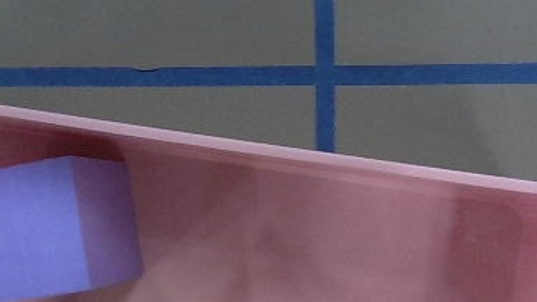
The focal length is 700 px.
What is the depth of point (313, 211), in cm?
36.1
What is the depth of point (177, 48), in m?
0.371
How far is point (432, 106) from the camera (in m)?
0.353
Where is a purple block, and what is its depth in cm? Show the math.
Pixel: (48, 228)
Opposite edges: (37, 162), (58, 293)
Apparent size = sqrt((58 - 37)^2 + (293 - 162)^2) = 133 px
True size: about 6.1 cm
Distance from the camera = focal length * true size / apparent size = 700 * 6.1 / 133 = 32.1 cm
